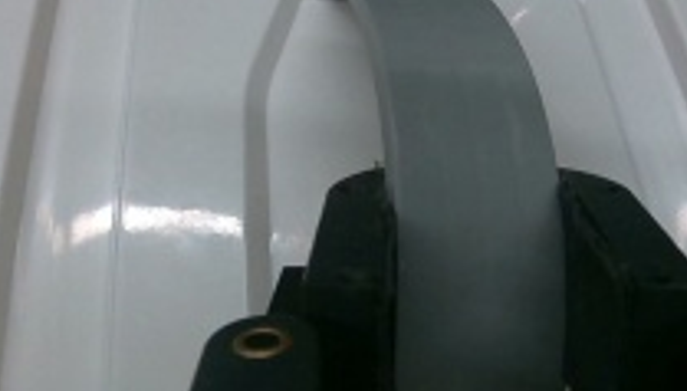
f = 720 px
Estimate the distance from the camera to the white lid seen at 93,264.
0.175 m
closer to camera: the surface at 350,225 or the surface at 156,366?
the surface at 350,225
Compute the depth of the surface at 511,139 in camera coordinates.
0.102 m
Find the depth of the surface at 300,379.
0.066 m
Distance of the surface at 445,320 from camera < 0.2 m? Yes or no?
yes
